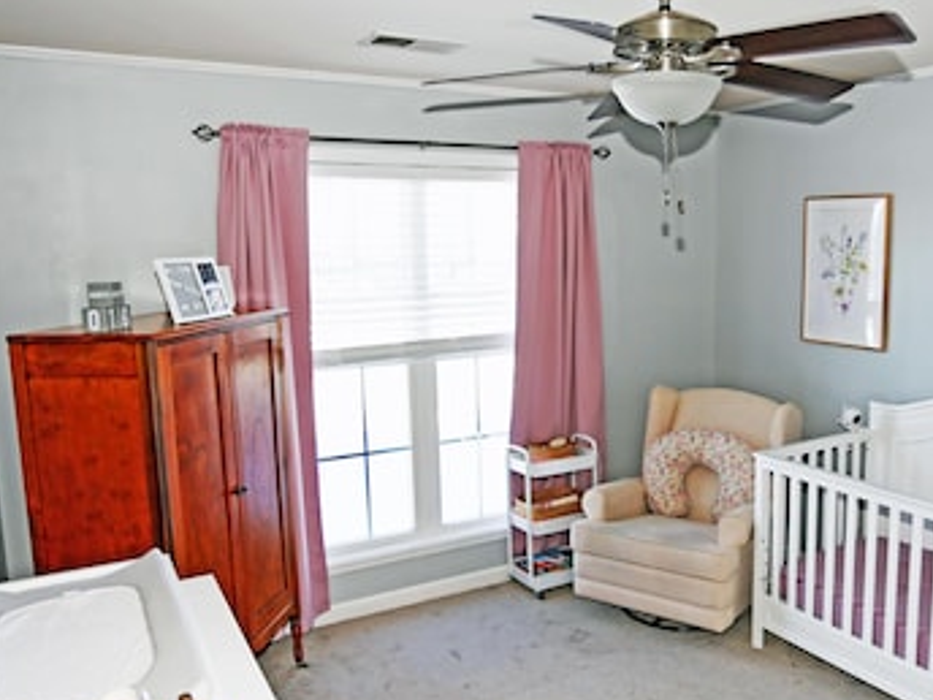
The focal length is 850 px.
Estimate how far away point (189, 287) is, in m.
2.924
